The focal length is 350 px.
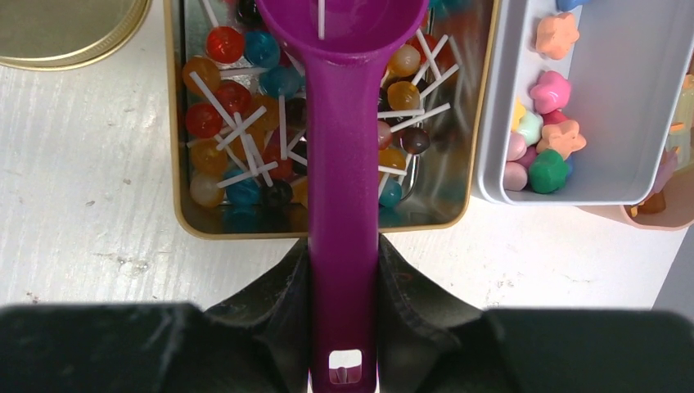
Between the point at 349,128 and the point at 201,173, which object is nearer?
the point at 349,128

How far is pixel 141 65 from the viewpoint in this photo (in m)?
0.14

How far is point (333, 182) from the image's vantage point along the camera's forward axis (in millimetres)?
110

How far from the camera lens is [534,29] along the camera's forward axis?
0.641ft

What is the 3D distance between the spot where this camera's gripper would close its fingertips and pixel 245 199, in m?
0.05

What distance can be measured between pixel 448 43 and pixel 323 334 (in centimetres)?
13.9

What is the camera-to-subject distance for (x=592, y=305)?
0.907ft

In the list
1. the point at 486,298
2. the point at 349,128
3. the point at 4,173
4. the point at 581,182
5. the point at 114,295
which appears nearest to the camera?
the point at 349,128

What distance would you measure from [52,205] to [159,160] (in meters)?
0.04

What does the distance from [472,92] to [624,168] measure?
0.10 meters

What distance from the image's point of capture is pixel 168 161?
0.502ft

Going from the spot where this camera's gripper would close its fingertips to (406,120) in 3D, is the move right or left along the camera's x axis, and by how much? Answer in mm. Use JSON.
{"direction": "right", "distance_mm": 30}

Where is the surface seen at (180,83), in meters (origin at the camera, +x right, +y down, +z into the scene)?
(-0.066, -0.046, 0.138)

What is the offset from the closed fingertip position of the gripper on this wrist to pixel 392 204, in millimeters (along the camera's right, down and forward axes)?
(23, -16, 26)

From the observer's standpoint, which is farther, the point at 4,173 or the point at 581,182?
the point at 581,182

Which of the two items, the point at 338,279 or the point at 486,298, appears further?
the point at 486,298

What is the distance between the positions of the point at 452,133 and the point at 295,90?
7.2cm

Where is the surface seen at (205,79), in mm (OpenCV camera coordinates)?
(-57, -48, 140)

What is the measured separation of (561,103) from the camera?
20.1cm

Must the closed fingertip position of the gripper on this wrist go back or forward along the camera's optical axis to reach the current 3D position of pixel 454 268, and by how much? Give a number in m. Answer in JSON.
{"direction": "forward", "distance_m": 0.071}

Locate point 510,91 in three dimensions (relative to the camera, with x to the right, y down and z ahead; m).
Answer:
(0.062, -0.041, 0.133)

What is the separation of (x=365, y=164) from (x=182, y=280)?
111mm

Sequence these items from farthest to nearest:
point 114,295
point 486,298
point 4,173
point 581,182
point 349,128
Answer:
point 486,298 > point 581,182 > point 114,295 > point 4,173 > point 349,128

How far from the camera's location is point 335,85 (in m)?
0.11

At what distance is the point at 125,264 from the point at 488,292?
0.21 meters

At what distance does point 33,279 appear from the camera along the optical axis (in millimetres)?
146

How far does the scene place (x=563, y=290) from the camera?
260 mm
